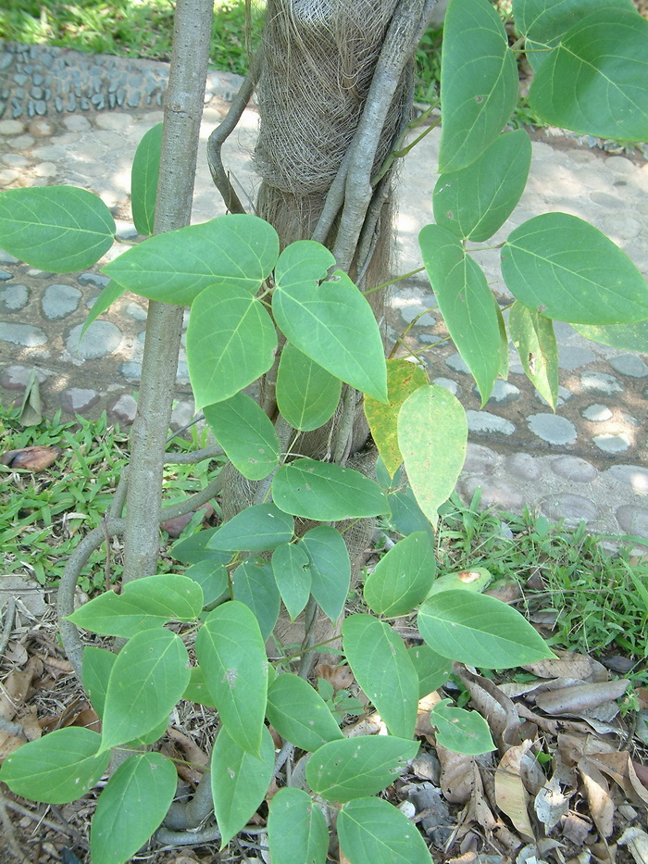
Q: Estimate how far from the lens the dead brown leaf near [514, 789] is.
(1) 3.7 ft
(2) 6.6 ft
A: (1)
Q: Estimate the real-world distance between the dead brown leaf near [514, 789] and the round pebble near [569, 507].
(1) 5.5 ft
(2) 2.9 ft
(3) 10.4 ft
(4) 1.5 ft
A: (4)
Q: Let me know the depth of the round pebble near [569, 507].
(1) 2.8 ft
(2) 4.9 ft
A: (2)
